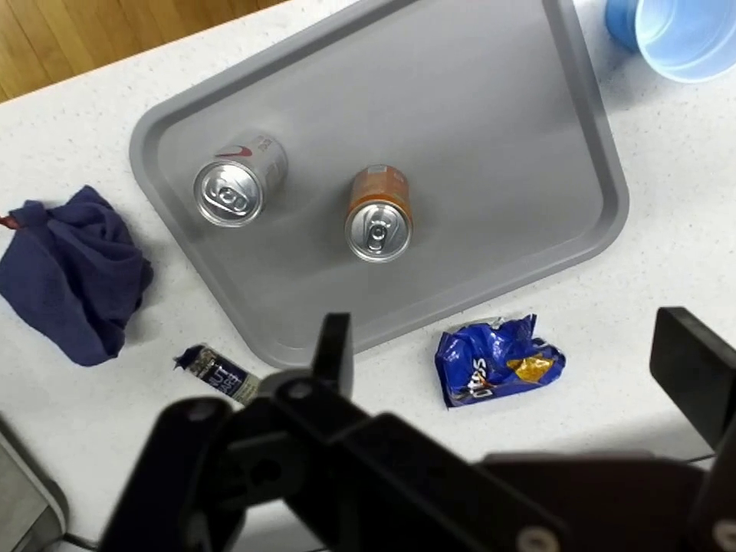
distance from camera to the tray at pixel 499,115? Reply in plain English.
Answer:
Roughly 20.0 inches.
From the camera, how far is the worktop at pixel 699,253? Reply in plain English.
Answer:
It's roughly 22.1 inches from the lens.
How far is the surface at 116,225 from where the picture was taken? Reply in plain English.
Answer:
20.8 inches or so.
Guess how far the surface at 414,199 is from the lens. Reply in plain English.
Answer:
It's about 21.4 inches away.
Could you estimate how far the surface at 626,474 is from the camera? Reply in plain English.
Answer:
3.5 inches, roughly.
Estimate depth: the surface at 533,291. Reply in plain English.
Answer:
Estimated at 23.1 inches.
